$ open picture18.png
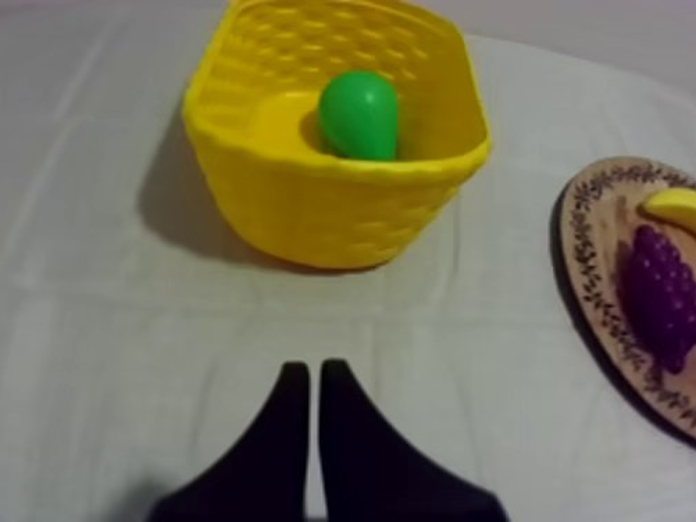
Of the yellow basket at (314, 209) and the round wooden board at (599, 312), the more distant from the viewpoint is the round wooden board.
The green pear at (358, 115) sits 16 inches from the camera.
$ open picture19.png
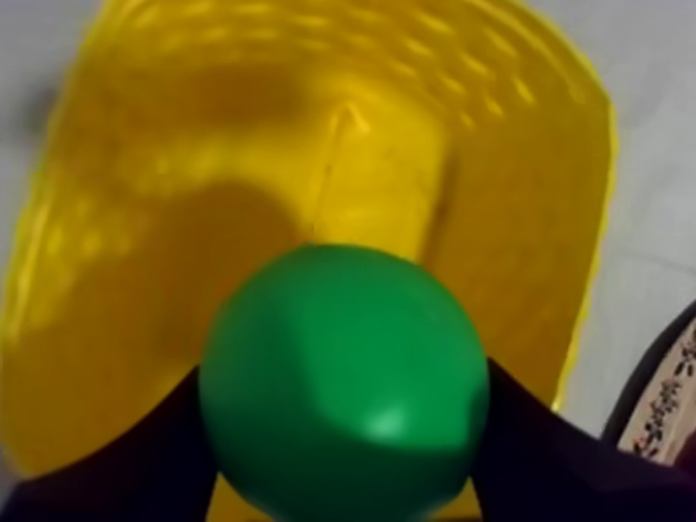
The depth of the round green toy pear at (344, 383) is 4 inches.
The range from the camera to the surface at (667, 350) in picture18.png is 14 inches.
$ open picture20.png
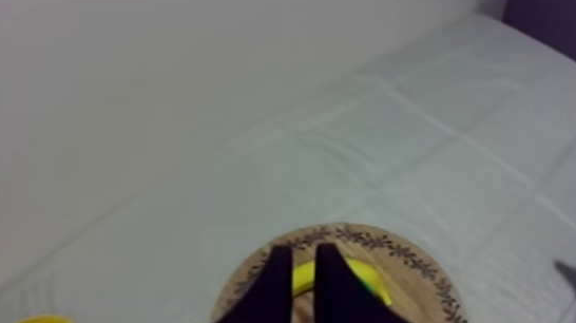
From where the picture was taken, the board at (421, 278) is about 20 inches away.
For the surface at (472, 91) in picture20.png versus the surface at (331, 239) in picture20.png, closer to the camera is the surface at (331, 239) in picture20.png.
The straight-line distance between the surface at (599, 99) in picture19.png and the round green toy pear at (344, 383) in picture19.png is 6 inches.
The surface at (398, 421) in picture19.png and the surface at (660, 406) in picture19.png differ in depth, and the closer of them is the surface at (398, 421) in picture19.png.
